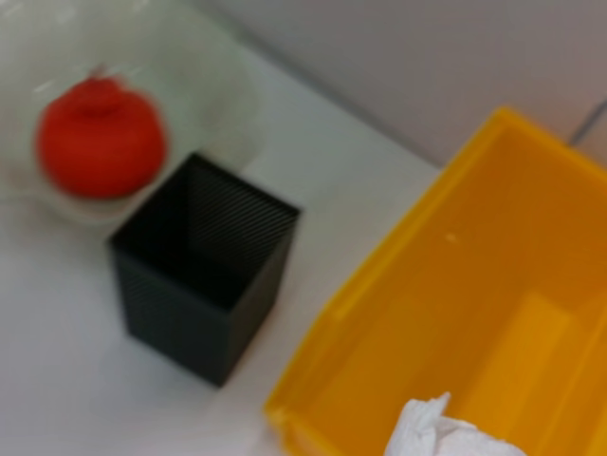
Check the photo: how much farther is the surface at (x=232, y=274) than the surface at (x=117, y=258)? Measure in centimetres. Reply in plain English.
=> The surface at (x=232, y=274) is farther from the camera than the surface at (x=117, y=258) by 9.6 centimeters.
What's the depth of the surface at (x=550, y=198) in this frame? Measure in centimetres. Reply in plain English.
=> The surface at (x=550, y=198) is at a depth of 40.0 centimeters.
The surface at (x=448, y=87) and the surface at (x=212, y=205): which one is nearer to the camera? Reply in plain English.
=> Comparing the surface at (x=448, y=87) and the surface at (x=212, y=205), the smaller distance from the camera belongs to the surface at (x=212, y=205).
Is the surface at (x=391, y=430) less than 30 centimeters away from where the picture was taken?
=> No.
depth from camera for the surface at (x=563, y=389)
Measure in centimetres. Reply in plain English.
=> The surface at (x=563, y=389) appears at a camera distance of 37.7 centimeters.
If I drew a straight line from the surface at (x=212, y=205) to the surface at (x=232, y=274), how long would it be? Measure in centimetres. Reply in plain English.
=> The distance from the surface at (x=212, y=205) to the surface at (x=232, y=274) is 6.3 centimeters.
